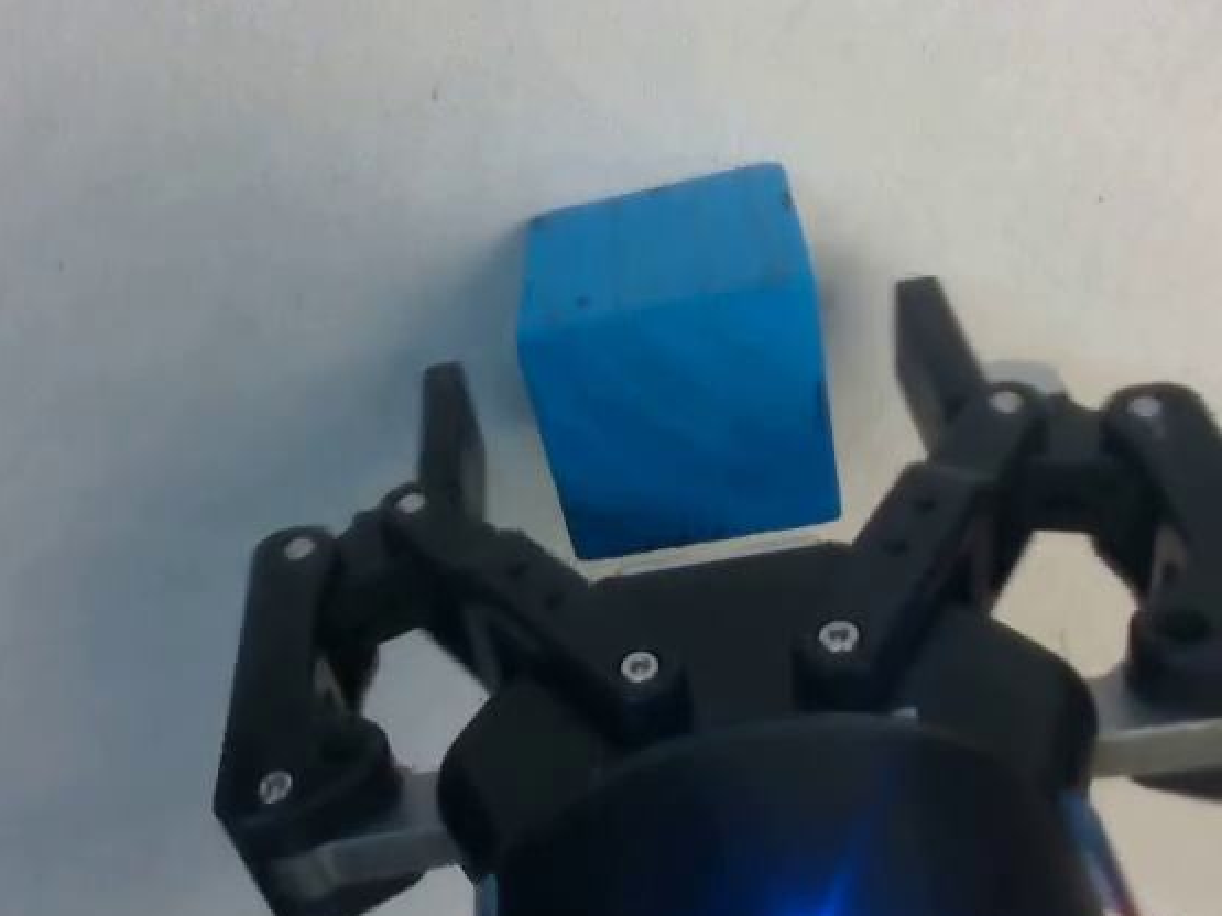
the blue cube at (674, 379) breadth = 2 in
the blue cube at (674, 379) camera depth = 9 in
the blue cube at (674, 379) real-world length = 3 in
